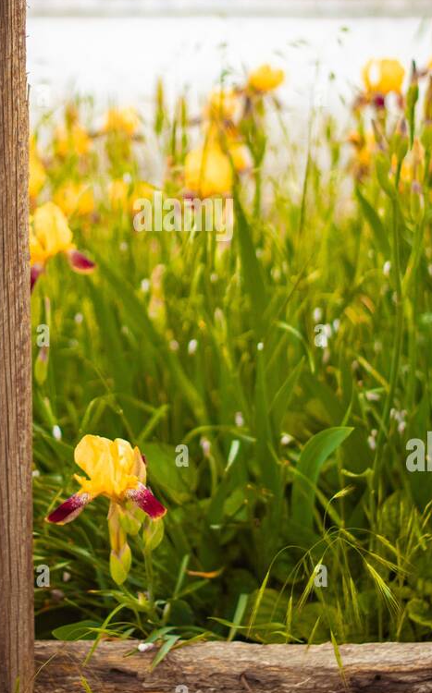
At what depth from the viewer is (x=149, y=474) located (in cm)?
133

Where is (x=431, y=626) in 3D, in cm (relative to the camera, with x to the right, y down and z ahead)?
(26, 34, 126)

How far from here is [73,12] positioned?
5498 millimetres

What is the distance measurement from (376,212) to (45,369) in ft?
1.83

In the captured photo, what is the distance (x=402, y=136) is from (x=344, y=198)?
1806 mm

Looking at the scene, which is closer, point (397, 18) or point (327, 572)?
point (327, 572)

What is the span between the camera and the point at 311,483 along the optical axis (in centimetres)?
126

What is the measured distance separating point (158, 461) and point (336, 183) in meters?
1.02

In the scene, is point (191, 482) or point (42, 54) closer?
point (191, 482)

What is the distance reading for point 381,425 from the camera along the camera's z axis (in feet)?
4.46

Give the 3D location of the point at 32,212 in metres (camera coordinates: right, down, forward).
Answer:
(-0.33, -0.24, 1.79)

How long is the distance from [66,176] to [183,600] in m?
1.18

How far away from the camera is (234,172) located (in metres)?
1.57

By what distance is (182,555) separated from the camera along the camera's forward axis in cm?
134

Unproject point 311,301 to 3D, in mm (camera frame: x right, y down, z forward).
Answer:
(164, -78, 1730)

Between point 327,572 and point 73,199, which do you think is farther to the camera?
point 73,199

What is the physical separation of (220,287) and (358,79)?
164 inches

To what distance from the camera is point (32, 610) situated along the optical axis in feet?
3.68

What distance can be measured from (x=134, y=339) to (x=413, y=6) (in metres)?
4.51

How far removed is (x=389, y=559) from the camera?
4.32 ft

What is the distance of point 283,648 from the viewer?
118 cm

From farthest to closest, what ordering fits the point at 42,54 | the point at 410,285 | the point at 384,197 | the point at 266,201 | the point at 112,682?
the point at 42,54
the point at 266,201
the point at 384,197
the point at 410,285
the point at 112,682

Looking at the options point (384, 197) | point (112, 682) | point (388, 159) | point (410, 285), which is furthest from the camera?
point (384, 197)
